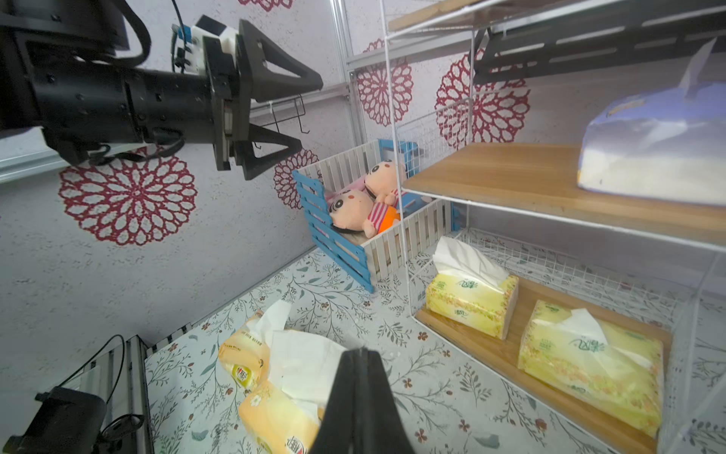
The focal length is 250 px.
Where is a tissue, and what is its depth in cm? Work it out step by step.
Location: (591, 358)
Edges: (581, 399), (616, 325)
Size in the image = √((616 − 581)² + (399 − 325)²) = 82 px
Real size ≈ 9.6 cm
Distance from the camera = focal length × real size ÷ size in the image = 250 × 9.6 ÷ 82 = 29.3 cm
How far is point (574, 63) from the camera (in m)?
0.364
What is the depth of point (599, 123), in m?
0.214
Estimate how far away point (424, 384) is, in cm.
37.1
